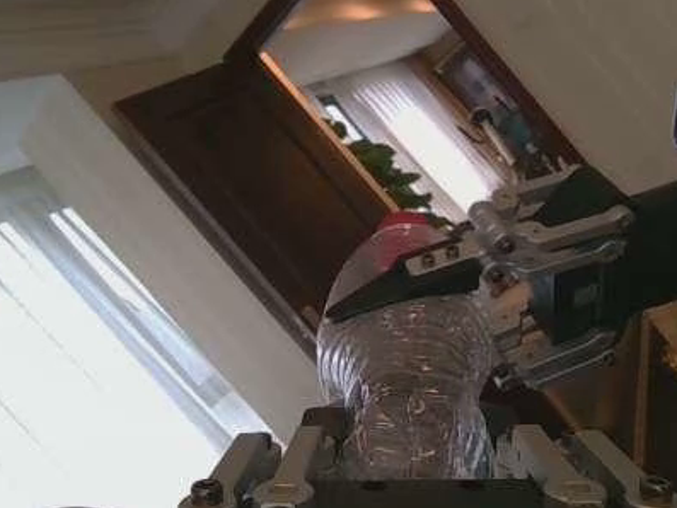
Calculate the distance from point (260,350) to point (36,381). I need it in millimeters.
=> 824 mm
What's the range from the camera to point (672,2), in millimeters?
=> 1969 mm
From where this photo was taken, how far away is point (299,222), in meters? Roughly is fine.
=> 2.51 m
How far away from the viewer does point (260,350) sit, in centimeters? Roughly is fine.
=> 248 cm
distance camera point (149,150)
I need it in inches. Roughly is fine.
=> 94 in
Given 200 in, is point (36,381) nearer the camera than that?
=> yes
